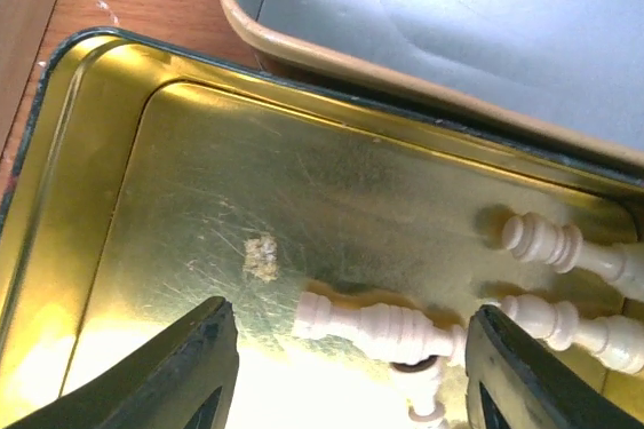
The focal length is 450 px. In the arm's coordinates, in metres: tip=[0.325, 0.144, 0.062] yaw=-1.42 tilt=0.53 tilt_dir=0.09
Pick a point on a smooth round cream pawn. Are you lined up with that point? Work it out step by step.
Smooth round cream pawn: pixel (642, 271)
Where the gripper would land: (353, 275)
Gap right in the picture ≈ 0.083 m
Gap up in the picture ≈ 0.003 m
Picture right, in the arm's axes = (cos(yaw), sin(yaw)) = (cos(-1.42), sin(-1.42)) = (0.150, -0.989)
Picture up, in the arm's axes = (-sin(yaw), cos(yaw)) = (0.989, 0.150)
Move = gap right × picture right + gap up × picture up = 0.083 × (0.150, -0.989) + 0.003 × (0.989, 0.150) = (0.015, -0.082) m
New position = tip + move = (0.325, 0.144) + (0.015, -0.082) = (0.340, 0.062) m
Length of the move = √(0.015² + (-0.082)²) = 0.083 m
Lined up (within 0.02 m)? 0.083 ≥ 0.02, so no
